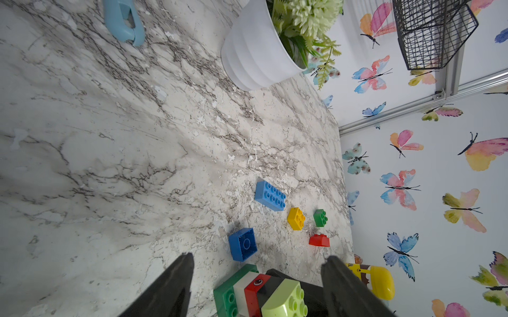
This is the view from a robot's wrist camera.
- Image up/down needed from the tool axis for the long green brick at column 225, row 298: down
- lateral correction for the long green brick at column 225, row 298: left
- the blue square at column 242, row 241 L-R distance from jaws: 19 millimeters left
